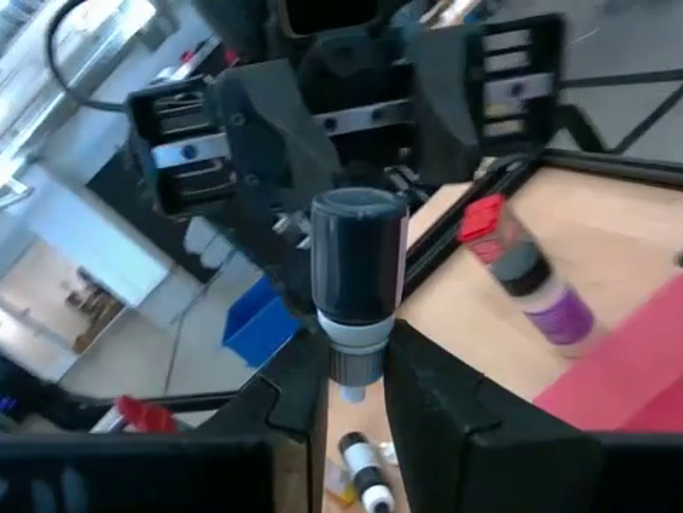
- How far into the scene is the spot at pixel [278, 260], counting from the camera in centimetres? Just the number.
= 61
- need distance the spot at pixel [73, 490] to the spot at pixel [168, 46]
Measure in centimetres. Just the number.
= 516
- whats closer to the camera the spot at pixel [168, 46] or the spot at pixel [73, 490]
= spot at pixel [73, 490]
